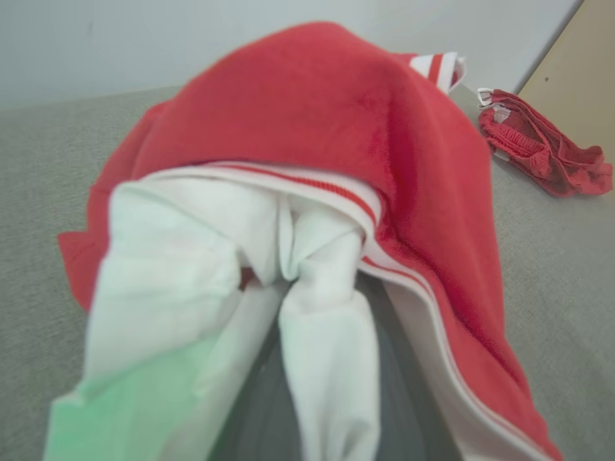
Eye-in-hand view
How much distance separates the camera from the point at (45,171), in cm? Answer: The depth is 20.6 centimeters.
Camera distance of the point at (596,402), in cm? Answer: It's about 20.4 centimeters away.
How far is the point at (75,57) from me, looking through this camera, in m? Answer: Approximately 0.378 meters.
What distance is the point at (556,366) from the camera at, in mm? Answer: Maybe 210 millimeters.
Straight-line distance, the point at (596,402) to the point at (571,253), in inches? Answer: Approximately 6.0 inches.
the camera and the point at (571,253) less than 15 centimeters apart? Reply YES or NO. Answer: NO
